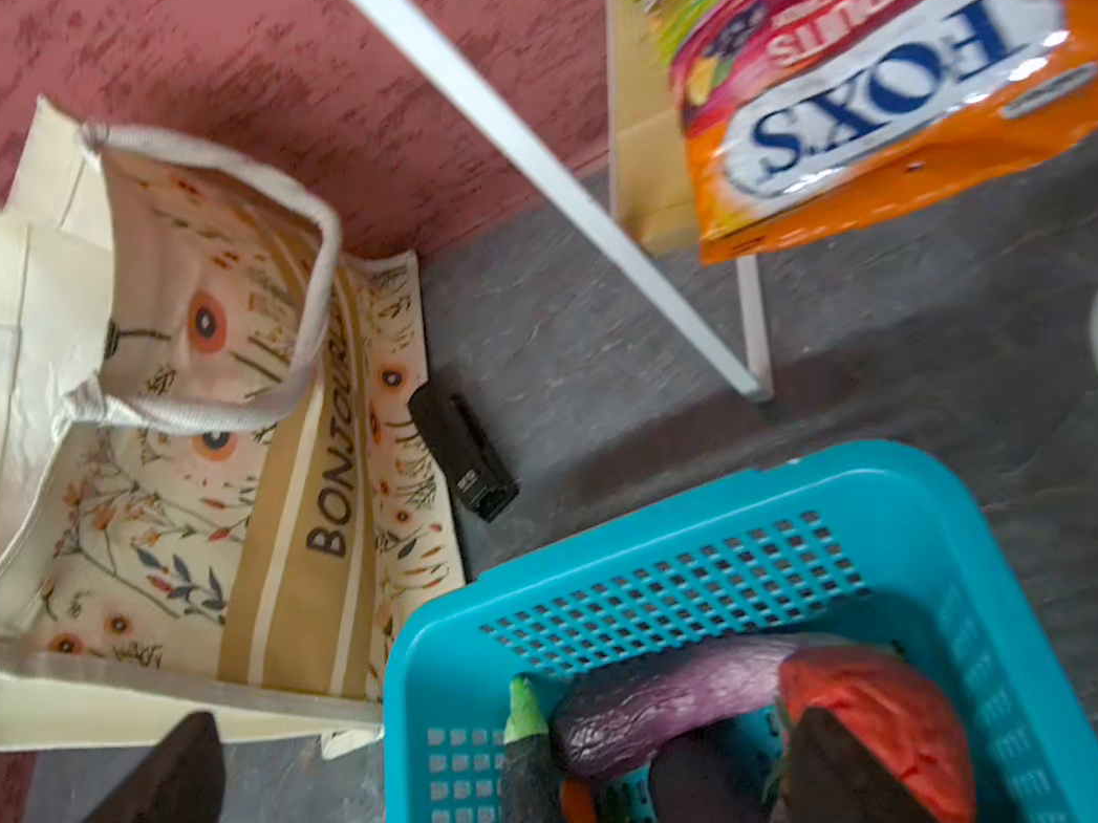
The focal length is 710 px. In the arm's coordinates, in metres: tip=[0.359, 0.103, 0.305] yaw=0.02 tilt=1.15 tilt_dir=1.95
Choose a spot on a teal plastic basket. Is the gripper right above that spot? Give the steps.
Teal plastic basket: pixel (845, 542)
Spot straight below the gripper: (921, 801)
Gap right in the image ≈ 0.009 m (as if seen from straight overhead; perspective puts the point's pixel left of the landing spot)
Gap up in the image ≈ 0.084 m
Image right, in the arm's axes = (cos(yaw), sin(yaw)) = (cos(0.02), sin(0.02)) = (1.000, 0.020)
Image up, in the arm's axes = (-sin(yaw), cos(yaw)) = (-0.020, 1.000)
Move = gap right × image right + gap up × image up = 0.009 × (1.000, 0.020) + 0.084 × (-0.020, 1.000) = (0.007, 0.084) m
New position = tip + move = (0.359, 0.103) + (0.007, 0.084) = (0.366, 0.187) m
Length of the move = √(0.007² + 0.084²) = 0.084 m
Lined up (within 0.02 m)? 0.084 ≥ 0.02, so no
